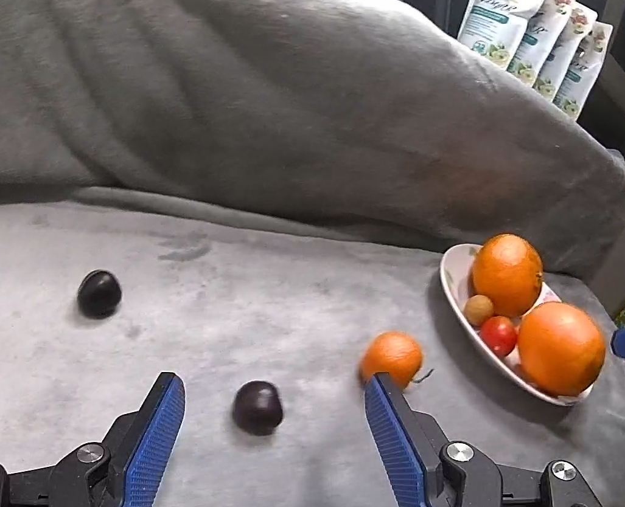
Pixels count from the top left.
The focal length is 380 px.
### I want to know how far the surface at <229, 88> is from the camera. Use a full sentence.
Seen from the camera, the surface at <229, 88> lies at a depth of 23 cm.

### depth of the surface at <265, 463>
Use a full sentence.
Judging by eye, the surface at <265, 463> is 15 cm from the camera.

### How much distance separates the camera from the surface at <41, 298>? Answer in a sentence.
The camera's distance to the surface at <41, 298> comes out to 17 cm.

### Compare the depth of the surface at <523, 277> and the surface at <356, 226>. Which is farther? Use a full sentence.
In terms of distance to the camera, between the surface at <523, 277> and the surface at <356, 226> the larger belongs to the surface at <356, 226>.

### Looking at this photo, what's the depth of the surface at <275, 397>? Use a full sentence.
In camera coordinates, the surface at <275, 397> has a depth of 17 cm.

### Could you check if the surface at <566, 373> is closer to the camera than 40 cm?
yes

